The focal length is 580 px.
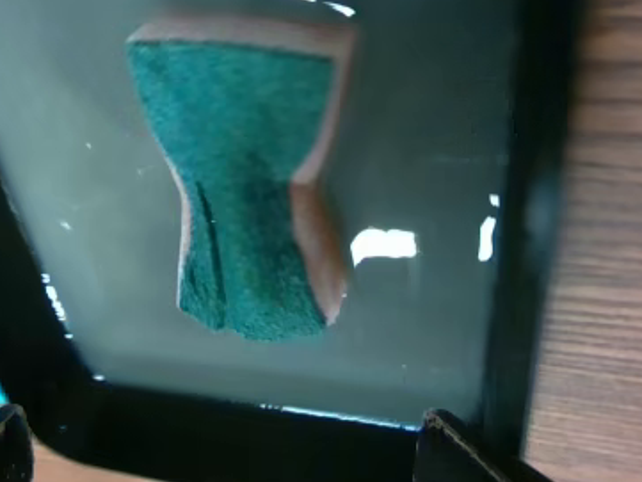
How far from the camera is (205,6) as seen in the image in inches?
6.02

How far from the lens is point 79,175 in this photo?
0.194 meters

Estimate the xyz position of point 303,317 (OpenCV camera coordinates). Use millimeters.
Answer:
(-6, 23, 179)

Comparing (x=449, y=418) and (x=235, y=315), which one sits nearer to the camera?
(x=449, y=418)

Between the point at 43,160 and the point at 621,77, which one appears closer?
the point at 621,77

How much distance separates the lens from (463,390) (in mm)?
217

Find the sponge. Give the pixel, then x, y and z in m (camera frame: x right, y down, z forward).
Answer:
[253, 194], at (-0.019, -0.013, 0.156)

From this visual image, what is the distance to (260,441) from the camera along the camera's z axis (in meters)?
0.238

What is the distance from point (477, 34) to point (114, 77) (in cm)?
10.3

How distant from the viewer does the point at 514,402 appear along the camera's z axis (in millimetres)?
192

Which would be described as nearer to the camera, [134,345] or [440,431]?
[440,431]

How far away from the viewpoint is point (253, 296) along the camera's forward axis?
17.4 cm

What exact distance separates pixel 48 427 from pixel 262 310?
129 millimetres

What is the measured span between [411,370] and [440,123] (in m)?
0.096

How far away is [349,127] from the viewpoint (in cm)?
16.7

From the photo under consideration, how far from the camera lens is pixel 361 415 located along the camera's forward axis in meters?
0.237

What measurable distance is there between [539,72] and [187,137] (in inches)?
3.49

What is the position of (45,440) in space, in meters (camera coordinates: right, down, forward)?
(-0.117, 0.086, 0.232)
